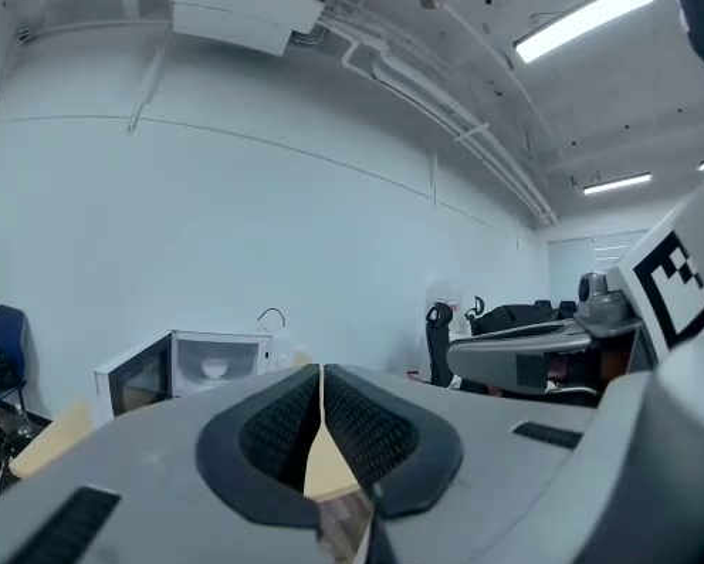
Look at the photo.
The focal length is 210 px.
[request] For this image, is the camera closer to the spot at 246,273 or not, when compared with the spot at 388,284? True or false?
[reply] true
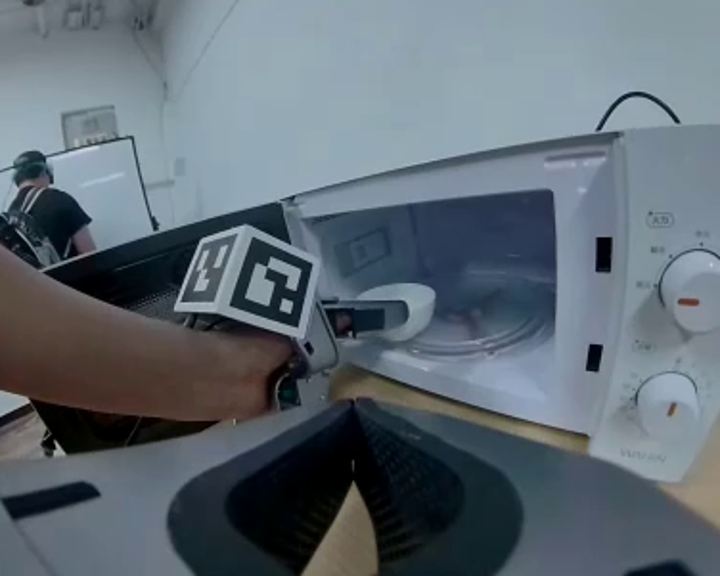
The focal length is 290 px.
[request] For this image, is the camera closer to the spot at 540,205 or not, when compared with the spot at 175,301? True or false?
[reply] false
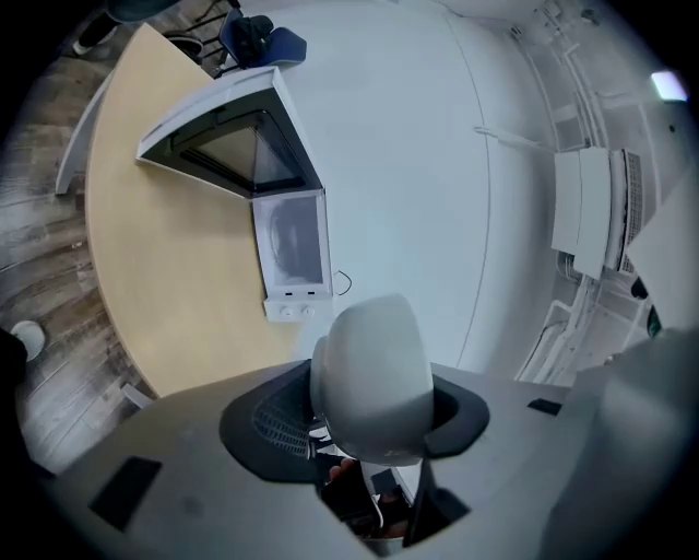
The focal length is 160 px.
[request] For this image, is the camera closer to the spot at 202,290 or not, when compared with the spot at 480,179? True or false?
[reply] true
